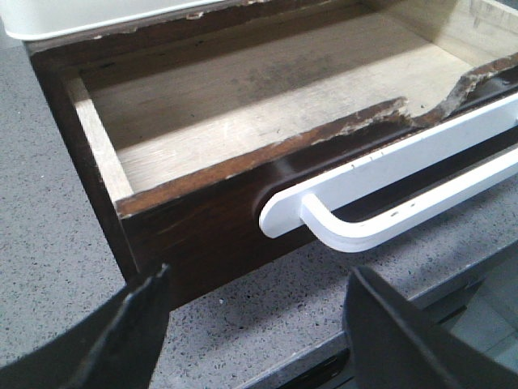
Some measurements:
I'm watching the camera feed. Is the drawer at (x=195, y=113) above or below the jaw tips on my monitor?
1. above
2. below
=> 1
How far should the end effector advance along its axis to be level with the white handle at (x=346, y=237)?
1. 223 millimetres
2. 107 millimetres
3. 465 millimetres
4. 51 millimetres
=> 4
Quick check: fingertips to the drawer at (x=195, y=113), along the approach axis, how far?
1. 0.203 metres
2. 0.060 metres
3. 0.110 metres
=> 1
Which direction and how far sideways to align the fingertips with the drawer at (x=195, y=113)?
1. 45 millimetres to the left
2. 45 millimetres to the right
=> 1
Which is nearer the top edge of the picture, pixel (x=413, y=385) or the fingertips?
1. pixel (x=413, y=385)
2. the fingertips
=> 2
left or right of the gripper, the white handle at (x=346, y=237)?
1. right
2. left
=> 1
